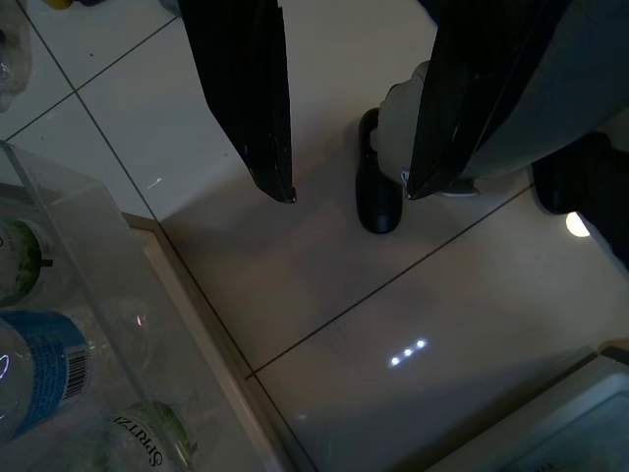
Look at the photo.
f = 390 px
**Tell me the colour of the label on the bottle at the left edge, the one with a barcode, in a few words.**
Mostly blue

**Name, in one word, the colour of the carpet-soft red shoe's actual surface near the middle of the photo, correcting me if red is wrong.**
Black

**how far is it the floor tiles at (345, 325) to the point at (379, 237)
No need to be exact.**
~0.16 m

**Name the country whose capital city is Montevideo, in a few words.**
Uruguay

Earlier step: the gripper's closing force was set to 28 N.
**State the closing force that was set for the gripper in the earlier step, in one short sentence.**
The gripper's closing force was set to 28 N.

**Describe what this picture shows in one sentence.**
Two dark gripper fingers hang over a shiny tiled floor, with bottles behind a clear panel on the left and a person's leg and dark shoe on the right.

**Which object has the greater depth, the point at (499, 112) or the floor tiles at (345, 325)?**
The floor tiles at (345, 325)

